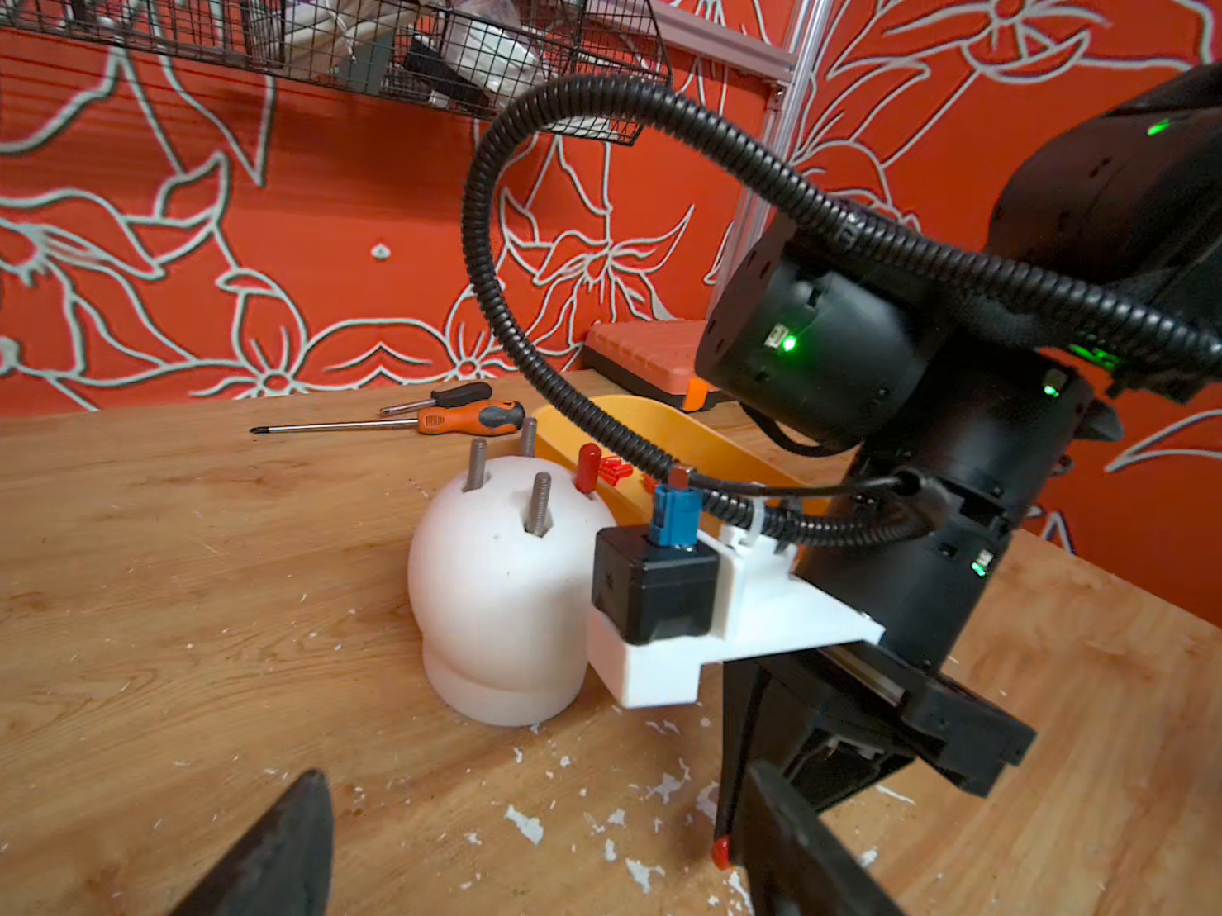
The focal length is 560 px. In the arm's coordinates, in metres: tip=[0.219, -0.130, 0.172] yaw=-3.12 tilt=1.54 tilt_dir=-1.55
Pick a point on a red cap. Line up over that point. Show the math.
Red cap: pixel (585, 467)
Where the gripper would land: below the image
Gap right in the image ≈ 0.031 m
Gap up in the image ≈ 0.185 m
Image right, in the arm's axes = (cos(yaw), sin(yaw)) = (cos(-3.12), sin(-3.12)) = (-1.000, -0.022)
Image up, in the arm's axes = (-sin(yaw), cos(yaw)) = (0.022, -1.000)
Move = gap right × image right + gap up × image up = 0.031 × (-1.000, -0.022) + 0.185 × (0.022, -1.000) = (-0.027, -0.186) m
New position = tip + move = (0.219, -0.130) + (-0.027, -0.186) = (0.192, -0.316) m
Length of the move = √((-0.027)² + (-0.186)²) = 0.188 m
Lined up before moving (within 0.02 m)? 0.188 ≥ 0.02, so no
